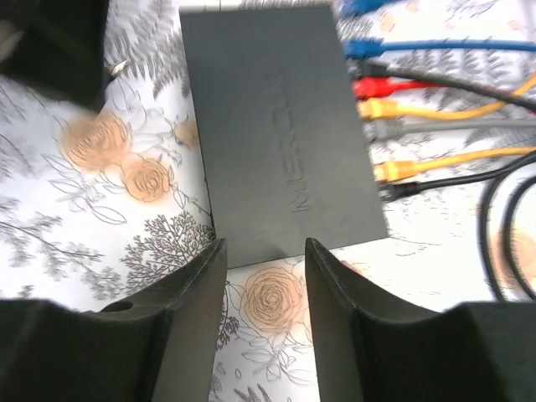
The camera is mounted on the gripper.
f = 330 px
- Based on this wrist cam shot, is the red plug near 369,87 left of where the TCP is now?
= No
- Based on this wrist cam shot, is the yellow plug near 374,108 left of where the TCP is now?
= No
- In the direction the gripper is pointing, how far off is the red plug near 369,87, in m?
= 0.118
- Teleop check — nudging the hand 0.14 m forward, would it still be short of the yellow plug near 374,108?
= No
